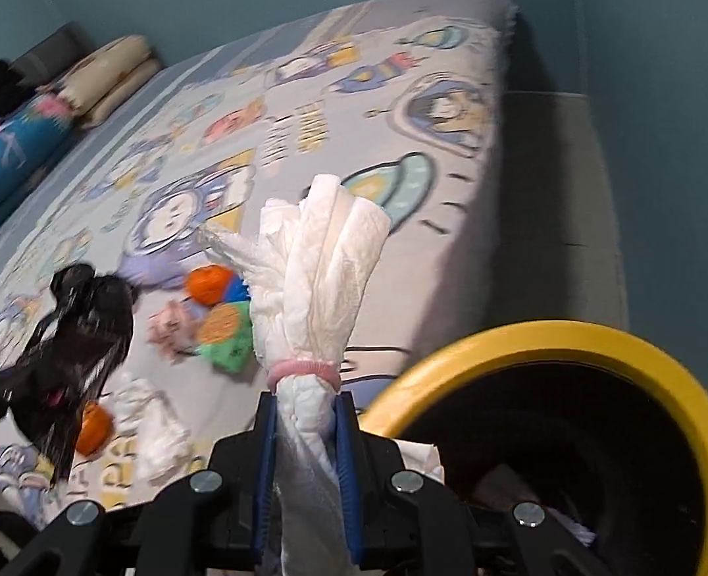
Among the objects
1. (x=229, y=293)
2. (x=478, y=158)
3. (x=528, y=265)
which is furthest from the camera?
(x=528, y=265)

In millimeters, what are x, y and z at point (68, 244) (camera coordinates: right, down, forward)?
(-640, -105, 746)

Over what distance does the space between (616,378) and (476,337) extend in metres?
0.11

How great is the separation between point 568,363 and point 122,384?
45.8 cm

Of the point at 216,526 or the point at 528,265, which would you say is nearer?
the point at 216,526

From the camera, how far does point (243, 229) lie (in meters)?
0.54

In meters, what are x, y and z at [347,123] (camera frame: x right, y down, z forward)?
(-0.007, -0.273, 0.633)

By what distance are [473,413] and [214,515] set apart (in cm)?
23.8

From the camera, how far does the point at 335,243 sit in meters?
0.14

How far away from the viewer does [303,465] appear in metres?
0.11

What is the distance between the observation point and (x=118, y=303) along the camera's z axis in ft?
0.56

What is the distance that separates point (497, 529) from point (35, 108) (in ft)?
6.44

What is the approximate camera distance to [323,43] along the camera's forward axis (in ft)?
3.42

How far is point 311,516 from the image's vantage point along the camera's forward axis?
0.10 metres

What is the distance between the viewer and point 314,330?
0.418 feet

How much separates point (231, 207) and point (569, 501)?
59.2cm

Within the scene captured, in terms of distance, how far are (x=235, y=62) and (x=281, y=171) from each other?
3.182ft

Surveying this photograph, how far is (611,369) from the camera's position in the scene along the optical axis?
225mm

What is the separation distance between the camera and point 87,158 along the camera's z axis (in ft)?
3.87

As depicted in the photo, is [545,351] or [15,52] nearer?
[545,351]

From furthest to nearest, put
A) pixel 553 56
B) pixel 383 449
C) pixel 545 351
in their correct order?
pixel 553 56 → pixel 545 351 → pixel 383 449

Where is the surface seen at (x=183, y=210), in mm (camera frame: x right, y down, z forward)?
(-286, -135, 636)

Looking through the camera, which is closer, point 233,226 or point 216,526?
point 216,526
